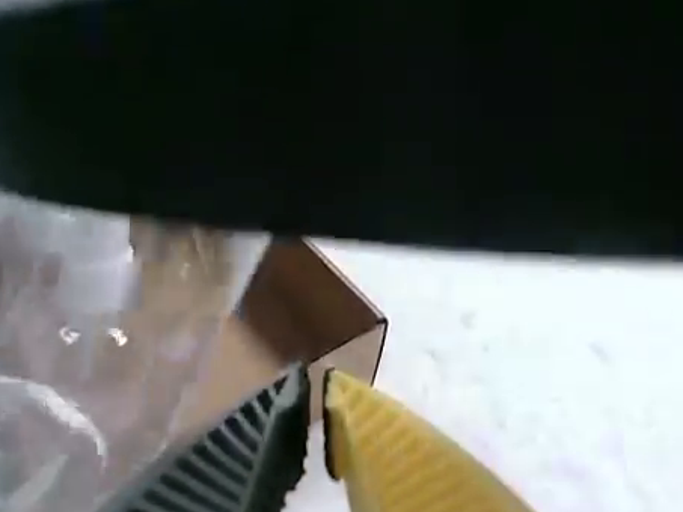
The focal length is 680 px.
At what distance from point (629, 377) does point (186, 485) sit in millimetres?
301

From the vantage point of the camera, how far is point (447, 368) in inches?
13.48

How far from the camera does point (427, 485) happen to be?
96 millimetres

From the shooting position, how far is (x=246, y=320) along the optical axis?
360 mm

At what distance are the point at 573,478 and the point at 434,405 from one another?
0.225ft

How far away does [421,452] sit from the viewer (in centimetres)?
10.3

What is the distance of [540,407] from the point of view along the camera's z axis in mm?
329

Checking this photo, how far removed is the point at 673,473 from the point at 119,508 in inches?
11.21

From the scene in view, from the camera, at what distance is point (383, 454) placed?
103 millimetres

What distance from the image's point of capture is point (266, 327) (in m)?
0.358

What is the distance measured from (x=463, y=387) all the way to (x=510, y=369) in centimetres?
2.8

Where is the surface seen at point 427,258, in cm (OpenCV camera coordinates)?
(5.0, 0.1, 39.6)

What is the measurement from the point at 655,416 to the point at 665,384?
0.023 m

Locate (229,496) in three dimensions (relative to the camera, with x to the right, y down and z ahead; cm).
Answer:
(-1.5, 3.3, 9.4)

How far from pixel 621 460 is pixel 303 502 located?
14.5 centimetres

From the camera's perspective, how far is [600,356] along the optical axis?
13.89 inches

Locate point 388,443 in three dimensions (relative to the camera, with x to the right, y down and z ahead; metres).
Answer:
(0.007, 0.029, 0.105)

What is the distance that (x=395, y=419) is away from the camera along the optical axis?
0.363 ft
